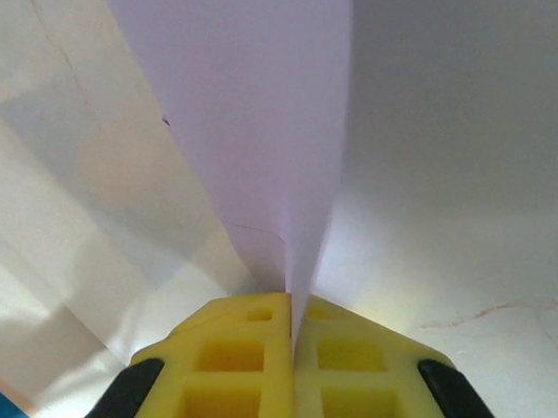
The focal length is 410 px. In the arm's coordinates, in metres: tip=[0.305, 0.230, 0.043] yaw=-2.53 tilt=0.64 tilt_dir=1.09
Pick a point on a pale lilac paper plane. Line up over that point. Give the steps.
Pale lilac paper plane: at (230, 6)
Going straight down, the gripper lands at: (352, 227)
Error right in the picture ≈ -0.036 m
Error up in the picture ≈ 0.053 m
Picture right, in the arm's axes = (cos(yaw), sin(yaw)) = (cos(-2.53), sin(-2.53)) = (-0.819, -0.574)
Picture up, in the arm's axes = (-sin(yaw), cos(yaw)) = (0.574, -0.819)
Move = error right × picture right + error up × picture up = -0.036 × (-0.819, -0.574) + 0.053 × (0.574, -0.819) = (0.060, -0.023) m
Goal = tip + move = (0.305, 0.230) + (0.060, -0.023) = (0.365, 0.207) m
Length of the move = √(0.060² + (-0.023)²) = 0.064 m
Lined up to begin with (within 0.02 m)? 0.064 ≥ 0.02, so no
